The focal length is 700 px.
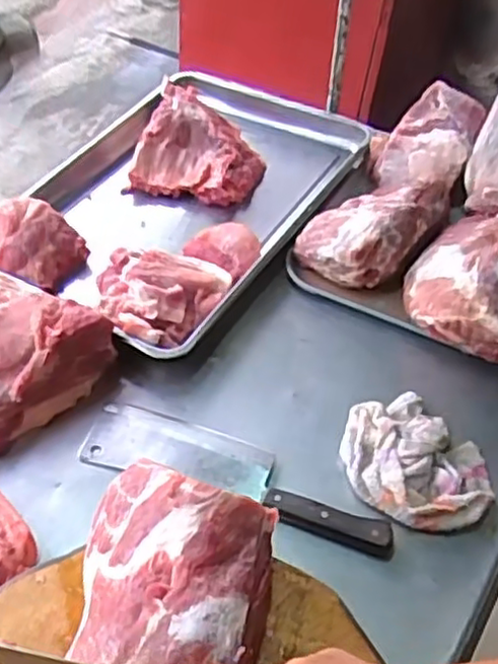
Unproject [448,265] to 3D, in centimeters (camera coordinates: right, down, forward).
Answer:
(24.9, -8.0, 91.7)

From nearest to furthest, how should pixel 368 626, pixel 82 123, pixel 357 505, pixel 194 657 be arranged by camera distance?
pixel 194 657 < pixel 368 626 < pixel 357 505 < pixel 82 123

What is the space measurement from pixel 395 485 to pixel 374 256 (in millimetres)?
330

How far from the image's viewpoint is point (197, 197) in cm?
111.5

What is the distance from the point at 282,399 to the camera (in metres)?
0.864

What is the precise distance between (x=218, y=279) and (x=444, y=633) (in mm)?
513

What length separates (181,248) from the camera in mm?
1053

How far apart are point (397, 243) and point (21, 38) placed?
53.6cm

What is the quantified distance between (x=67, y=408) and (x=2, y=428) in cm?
8.8

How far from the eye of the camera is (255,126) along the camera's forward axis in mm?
1237

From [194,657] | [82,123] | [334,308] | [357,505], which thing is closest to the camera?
[194,657]

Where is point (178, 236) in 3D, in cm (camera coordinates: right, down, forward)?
(-10.8, -13.9, 105.5)

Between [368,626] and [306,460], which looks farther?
[306,460]

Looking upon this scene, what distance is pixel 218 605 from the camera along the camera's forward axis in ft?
1.648

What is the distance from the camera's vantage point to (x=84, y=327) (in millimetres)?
827

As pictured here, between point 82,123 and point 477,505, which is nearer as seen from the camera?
point 477,505

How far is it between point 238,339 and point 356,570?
0.341 m

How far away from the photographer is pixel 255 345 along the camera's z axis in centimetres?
91.5

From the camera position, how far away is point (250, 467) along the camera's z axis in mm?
780

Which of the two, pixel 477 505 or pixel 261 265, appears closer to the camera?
pixel 477 505

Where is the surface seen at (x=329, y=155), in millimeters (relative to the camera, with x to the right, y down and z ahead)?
(127, -282, 1189)

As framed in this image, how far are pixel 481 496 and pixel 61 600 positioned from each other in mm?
449

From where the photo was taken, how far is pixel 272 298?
959mm
